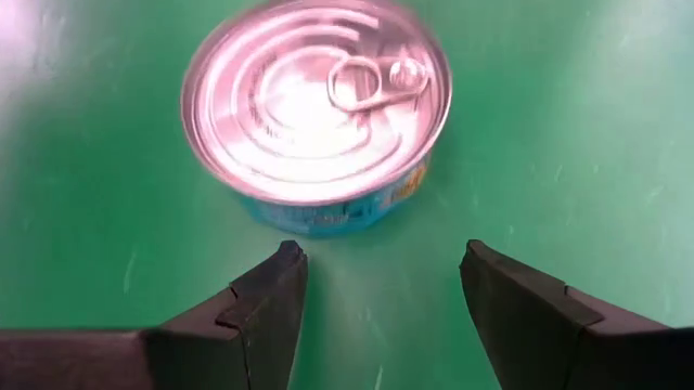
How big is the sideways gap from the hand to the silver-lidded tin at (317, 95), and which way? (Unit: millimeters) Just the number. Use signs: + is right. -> -21
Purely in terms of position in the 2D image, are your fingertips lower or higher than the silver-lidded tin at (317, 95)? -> lower
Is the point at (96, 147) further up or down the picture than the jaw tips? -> up
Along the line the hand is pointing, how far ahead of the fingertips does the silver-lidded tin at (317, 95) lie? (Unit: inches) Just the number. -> 1
